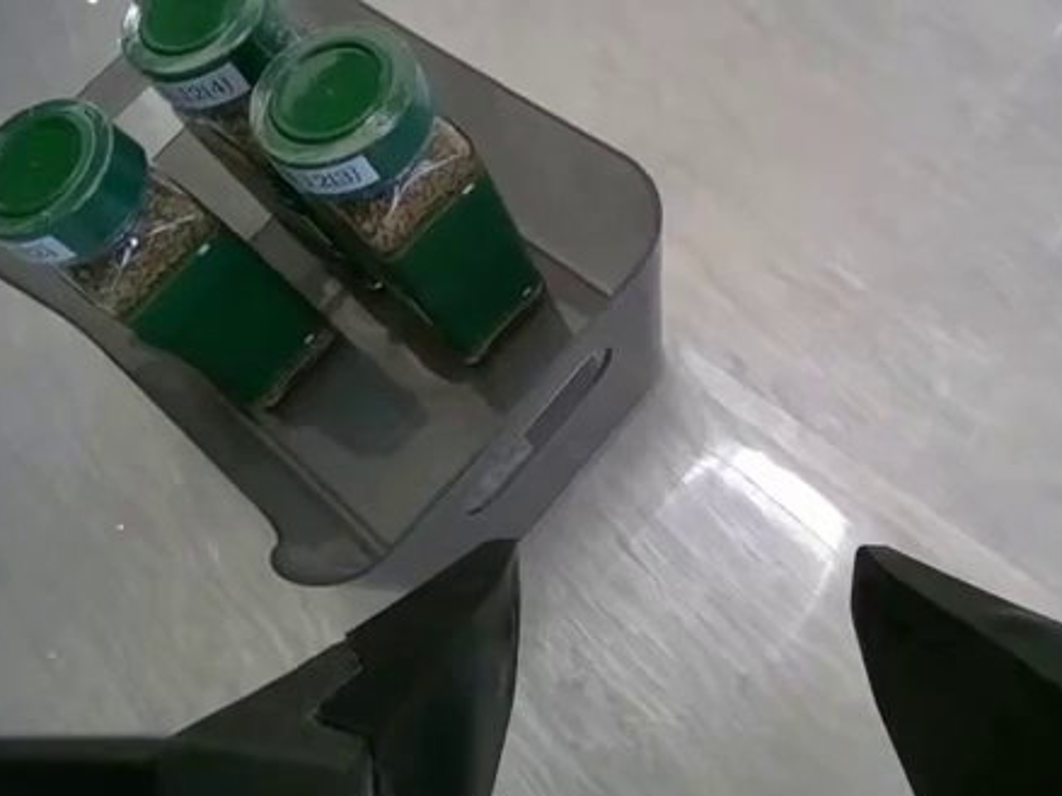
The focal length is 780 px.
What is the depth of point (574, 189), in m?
0.248
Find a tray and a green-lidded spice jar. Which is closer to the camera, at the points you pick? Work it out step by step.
Tray: pixel (417, 451), depth ≈ 28.6 cm
Green-lidded spice jar: pixel (71, 202), depth ≈ 20.0 cm
Compare the depths: 20.0 < 28.6
Closer to the camera: green-lidded spice jar
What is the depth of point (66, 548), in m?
0.302
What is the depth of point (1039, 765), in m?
0.066
